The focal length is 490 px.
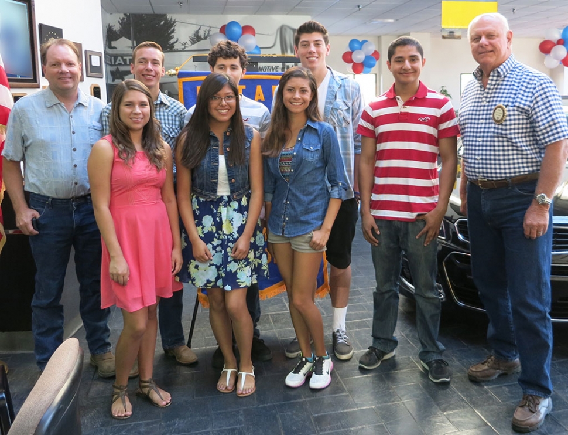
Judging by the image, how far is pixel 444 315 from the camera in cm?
344

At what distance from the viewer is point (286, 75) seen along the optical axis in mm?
2363

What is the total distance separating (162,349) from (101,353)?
1.27 ft

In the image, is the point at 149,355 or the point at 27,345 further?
the point at 27,345

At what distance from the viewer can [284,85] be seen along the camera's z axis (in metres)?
2.37

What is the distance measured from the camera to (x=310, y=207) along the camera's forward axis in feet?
7.89

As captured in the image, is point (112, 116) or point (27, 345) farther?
point (27, 345)

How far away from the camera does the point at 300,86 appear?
7.67ft

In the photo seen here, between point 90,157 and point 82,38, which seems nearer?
point 90,157

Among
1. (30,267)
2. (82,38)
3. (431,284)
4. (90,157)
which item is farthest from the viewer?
(82,38)

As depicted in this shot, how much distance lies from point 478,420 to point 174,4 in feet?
33.9

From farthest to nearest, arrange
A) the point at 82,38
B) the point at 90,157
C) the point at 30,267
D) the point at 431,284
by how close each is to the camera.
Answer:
the point at 82,38
the point at 30,267
the point at 431,284
the point at 90,157

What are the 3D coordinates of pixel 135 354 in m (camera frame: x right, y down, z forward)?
(-0.72, 0.66, 2.36)

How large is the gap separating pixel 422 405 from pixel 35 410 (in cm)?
197

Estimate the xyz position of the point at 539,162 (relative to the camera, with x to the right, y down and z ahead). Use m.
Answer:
(1.14, -0.24, 2.18)

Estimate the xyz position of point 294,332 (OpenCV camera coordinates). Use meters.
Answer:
(0.07, 0.78, 3.33)

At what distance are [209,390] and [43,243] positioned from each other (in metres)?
1.18

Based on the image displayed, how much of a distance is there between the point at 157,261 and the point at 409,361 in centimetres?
155

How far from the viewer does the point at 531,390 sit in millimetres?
2230

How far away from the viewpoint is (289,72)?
93.0 inches

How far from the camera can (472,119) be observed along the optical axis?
7.66 feet

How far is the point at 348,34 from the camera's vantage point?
14.9 m

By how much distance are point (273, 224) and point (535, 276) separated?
1230 mm
